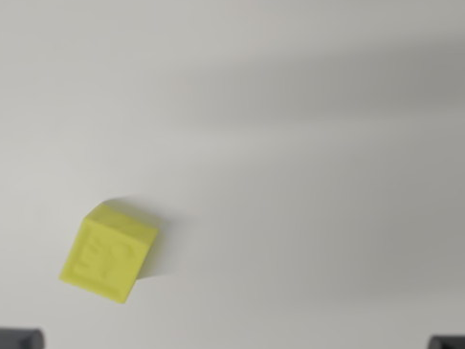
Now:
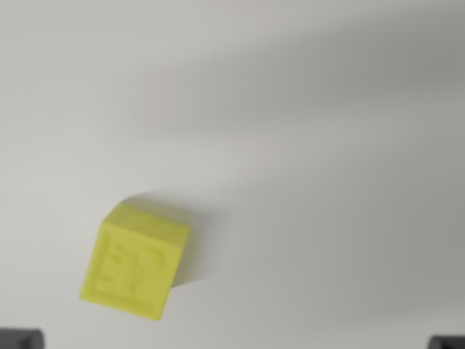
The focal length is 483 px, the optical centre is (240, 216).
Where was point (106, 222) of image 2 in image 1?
[88, 218]
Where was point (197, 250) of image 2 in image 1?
[163, 249]
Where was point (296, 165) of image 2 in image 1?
[251, 186]
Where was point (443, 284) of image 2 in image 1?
[366, 296]
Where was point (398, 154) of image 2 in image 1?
[336, 185]
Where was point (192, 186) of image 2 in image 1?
[164, 195]
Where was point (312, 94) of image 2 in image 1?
[269, 129]
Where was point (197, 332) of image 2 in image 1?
[156, 318]
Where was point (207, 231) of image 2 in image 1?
[172, 234]
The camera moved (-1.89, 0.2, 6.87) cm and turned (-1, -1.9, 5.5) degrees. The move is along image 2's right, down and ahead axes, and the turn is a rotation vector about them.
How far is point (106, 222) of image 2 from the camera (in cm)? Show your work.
In image 1: (88, 218)
Lens distortion: small
Without the rotation = (88, 218) rotated by (1, 1.9, -5.5) degrees = (106, 223)
Disparity in y = 223 - 222 = 1 px, too small to triangulate
Depth by eye ~ 30.5 cm
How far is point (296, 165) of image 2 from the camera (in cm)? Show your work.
In image 1: (251, 186)
Lens distortion: small
Without the rotation = (251, 186) rotated by (1, 1.9, -5.5) degrees = (264, 176)
Disparity in x = 264 - 296 = -32 px
Pixels from centre = 264 - 240 = 24 px
Depth = (focal length * move right - pixels from centre * move ahead) / disparity = (483 * (-1.89) - 24 * 6.87) / (-32) = (-912.87 - 164.88) / (-32) = -1077.75 / (-32) = 33.7 cm
